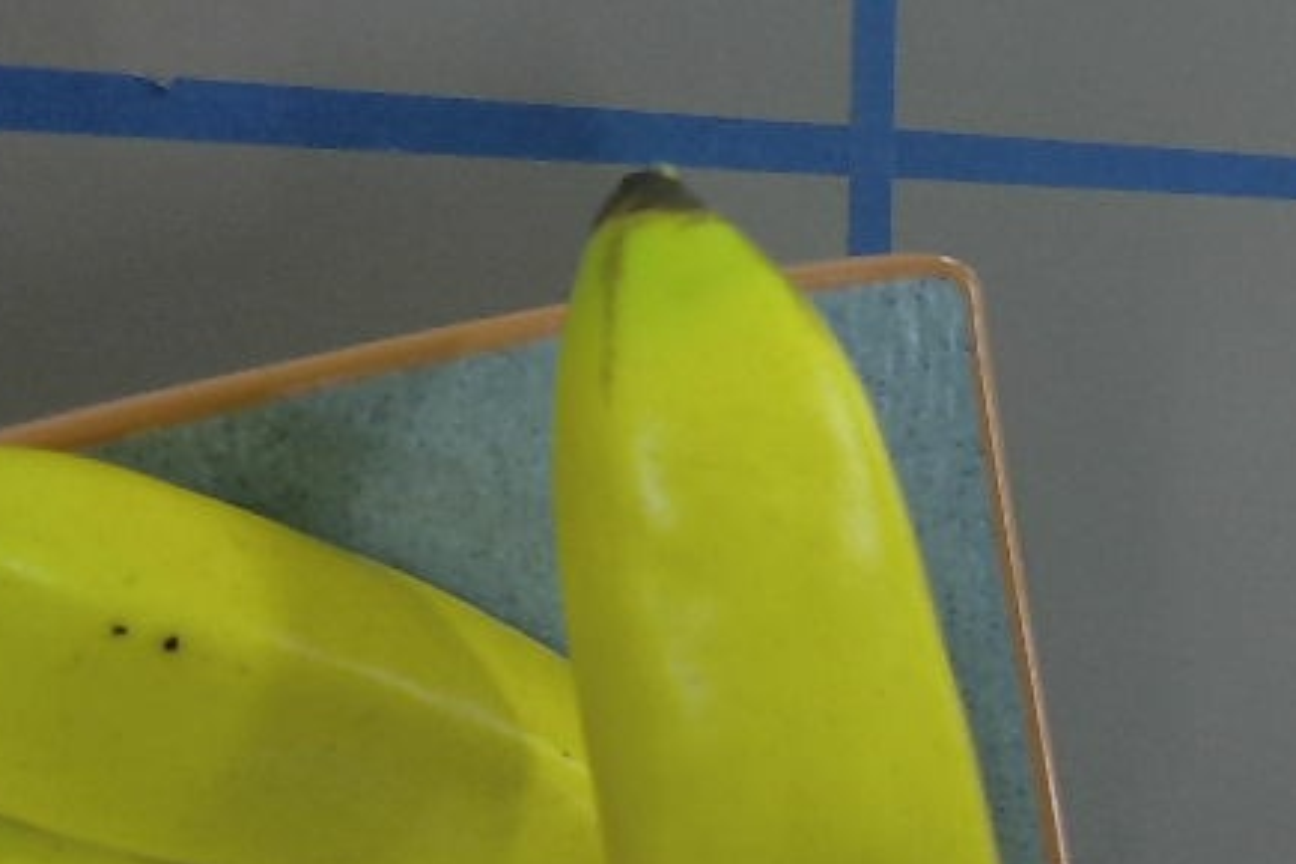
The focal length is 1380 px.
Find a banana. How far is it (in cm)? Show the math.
Position in the image: (84, 648)
Opposite edges: (153, 856), (266, 520)
Span in the image = sqrt((266 - 153)**2 + (856 - 520)**2) = 354 px
Physical span ~ 3.9 cm
Distance = focal length * physical span / span in the image = 1380 * 3.9 / 354 = 15.2 cm
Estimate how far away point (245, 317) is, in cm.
23.0
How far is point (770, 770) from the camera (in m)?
0.114
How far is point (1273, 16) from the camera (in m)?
0.325
